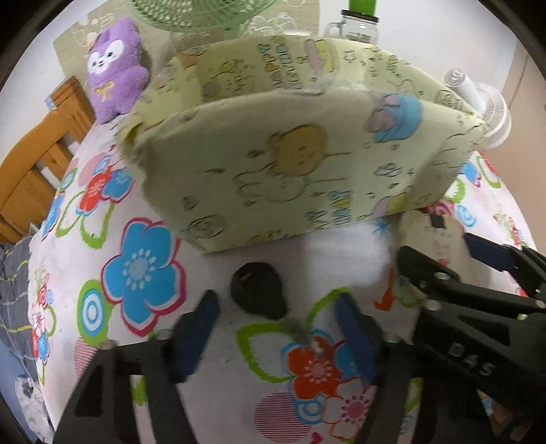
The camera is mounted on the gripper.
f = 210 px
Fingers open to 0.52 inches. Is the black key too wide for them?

yes

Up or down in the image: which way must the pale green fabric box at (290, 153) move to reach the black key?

down

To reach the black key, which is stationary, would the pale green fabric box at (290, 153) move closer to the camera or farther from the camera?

farther

